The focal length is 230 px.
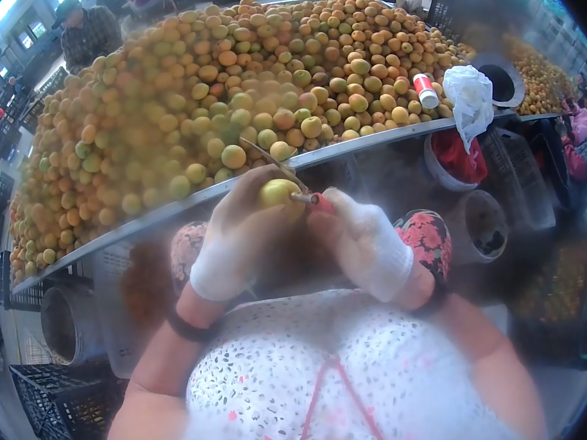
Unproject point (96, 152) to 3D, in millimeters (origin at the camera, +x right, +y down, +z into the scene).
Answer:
(-516, -183, 431)

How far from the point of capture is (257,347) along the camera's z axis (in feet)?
0.66

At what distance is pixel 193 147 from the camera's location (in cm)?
49.5

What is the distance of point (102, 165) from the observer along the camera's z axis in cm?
44.5

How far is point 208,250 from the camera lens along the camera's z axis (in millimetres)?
203

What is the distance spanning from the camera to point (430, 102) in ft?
1.62

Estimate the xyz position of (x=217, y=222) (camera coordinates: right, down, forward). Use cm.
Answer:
(-7.2, 0.2, 21.1)

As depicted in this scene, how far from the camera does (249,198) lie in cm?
22.1

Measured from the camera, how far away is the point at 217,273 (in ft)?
0.68

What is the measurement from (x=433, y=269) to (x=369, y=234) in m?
0.27

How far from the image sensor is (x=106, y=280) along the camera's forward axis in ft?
2.08

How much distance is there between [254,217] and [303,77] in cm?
52.0

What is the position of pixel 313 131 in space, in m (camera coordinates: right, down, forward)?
(0.045, -0.189, 0.475)

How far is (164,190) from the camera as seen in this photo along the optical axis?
475 mm
